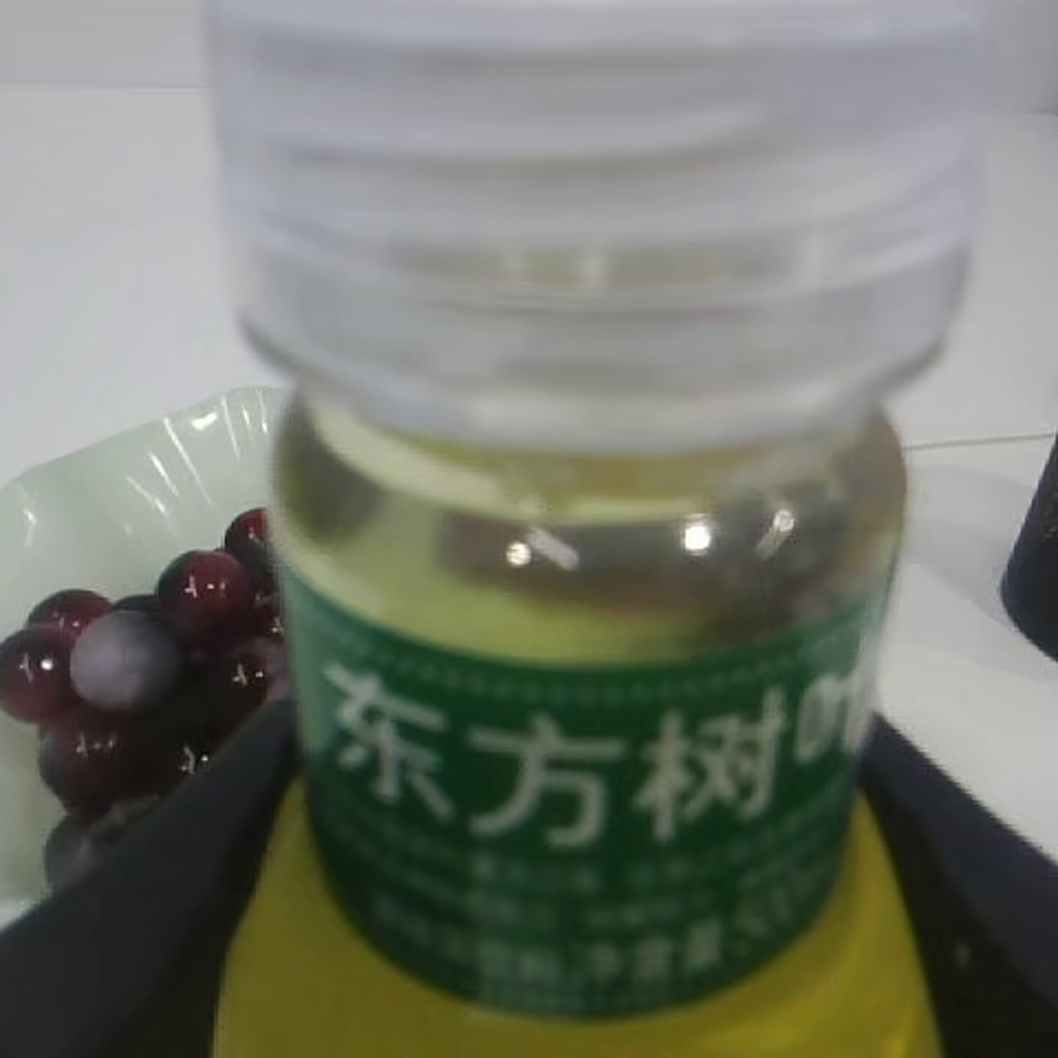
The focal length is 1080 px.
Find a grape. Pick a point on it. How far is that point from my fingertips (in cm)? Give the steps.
Where the fingertips would meet: pixel (569, 779), depth ≈ 12.0 cm
Grape: pixel (27, 673), depth ≈ 20.4 cm
Forward = object depth - fingertip depth = 20.4 - 12.0 = 8.4 cm
Right of the fingertips ≈ -10.0 cm
Down from the fingertips ≈ 0.2 cm
Straight-line distance = √(forward² + right² + down²) = √(8.4² + (-10.0)² + 0.2²) = 13.1 cm
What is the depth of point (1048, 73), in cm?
104.9
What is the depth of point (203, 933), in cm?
8.2
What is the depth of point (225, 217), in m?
0.622
